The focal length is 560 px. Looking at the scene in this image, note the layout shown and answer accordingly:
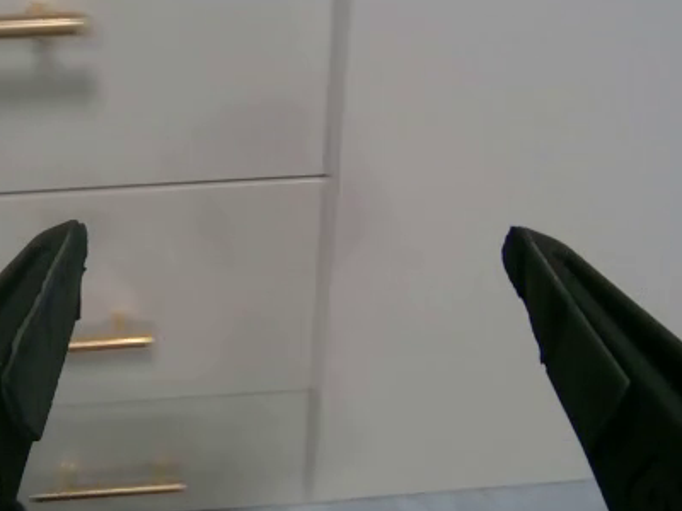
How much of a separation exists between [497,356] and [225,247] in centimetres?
29.7

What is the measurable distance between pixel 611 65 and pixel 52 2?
1.066ft

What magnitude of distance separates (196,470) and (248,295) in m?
0.283

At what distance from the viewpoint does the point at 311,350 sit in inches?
19.34

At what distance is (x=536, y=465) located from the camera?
0.729 metres

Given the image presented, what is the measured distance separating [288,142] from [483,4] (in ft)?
0.433

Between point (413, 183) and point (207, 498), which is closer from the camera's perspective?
point (413, 183)

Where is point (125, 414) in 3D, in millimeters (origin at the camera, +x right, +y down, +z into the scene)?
(-205, 152, 504)

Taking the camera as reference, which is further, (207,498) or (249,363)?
(207,498)

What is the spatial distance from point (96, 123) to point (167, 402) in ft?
0.963

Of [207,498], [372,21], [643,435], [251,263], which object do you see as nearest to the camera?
[643,435]

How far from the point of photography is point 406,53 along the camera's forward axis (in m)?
0.326

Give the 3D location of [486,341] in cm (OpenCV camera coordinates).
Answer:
(13.0, 7.9, 53.2)

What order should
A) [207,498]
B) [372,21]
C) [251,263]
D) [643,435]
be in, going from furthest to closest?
[207,498] → [251,263] → [372,21] → [643,435]

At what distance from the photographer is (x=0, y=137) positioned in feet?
0.974

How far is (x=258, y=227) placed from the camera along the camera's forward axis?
38.5 cm

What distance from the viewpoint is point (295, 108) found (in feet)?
1.088

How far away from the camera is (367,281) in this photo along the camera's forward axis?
447mm

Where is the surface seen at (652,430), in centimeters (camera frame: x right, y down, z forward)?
(4.6, 2.6, 9.0)

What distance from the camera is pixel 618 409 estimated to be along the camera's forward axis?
0.320ft

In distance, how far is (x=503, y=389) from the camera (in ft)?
1.943

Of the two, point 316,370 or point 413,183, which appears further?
point 316,370

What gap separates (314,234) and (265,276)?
5.3 centimetres
